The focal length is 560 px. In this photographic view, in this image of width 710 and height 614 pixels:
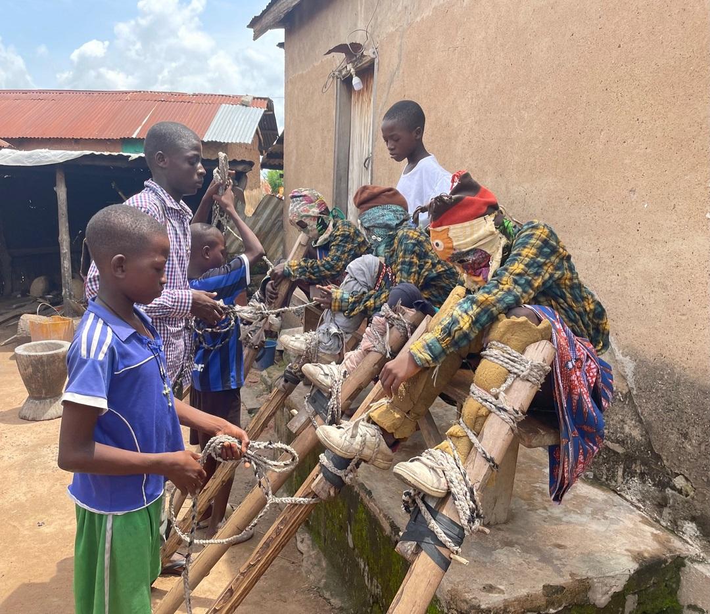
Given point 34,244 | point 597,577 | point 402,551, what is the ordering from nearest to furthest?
point 402,551 → point 597,577 → point 34,244

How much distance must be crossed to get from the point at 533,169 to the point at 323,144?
3.94m

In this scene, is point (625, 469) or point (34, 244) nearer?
point (625, 469)

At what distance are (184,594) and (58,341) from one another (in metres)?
4.54

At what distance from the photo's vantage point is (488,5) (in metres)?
3.66

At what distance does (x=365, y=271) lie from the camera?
3.03 meters

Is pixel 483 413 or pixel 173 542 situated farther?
pixel 173 542

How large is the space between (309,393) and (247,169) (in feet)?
23.8

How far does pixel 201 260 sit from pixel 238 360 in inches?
23.8

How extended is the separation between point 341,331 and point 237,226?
85 cm

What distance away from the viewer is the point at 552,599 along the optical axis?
196 cm

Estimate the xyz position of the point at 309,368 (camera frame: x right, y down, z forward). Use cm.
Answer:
(-21, 28, 250)

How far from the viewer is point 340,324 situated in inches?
124

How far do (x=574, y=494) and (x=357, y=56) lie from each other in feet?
15.4

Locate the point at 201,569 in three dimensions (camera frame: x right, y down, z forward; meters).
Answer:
(-0.63, 1.07, 2.27)

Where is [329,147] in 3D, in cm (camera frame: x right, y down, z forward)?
(-31, -190, 660)

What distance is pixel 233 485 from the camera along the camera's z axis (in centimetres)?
391

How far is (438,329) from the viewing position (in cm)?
199

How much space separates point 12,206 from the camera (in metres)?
11.3

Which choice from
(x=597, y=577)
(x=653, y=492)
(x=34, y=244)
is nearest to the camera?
(x=597, y=577)

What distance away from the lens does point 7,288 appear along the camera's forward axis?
11.3m

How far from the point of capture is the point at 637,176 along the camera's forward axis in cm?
257

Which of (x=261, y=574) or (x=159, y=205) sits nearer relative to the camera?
(x=261, y=574)
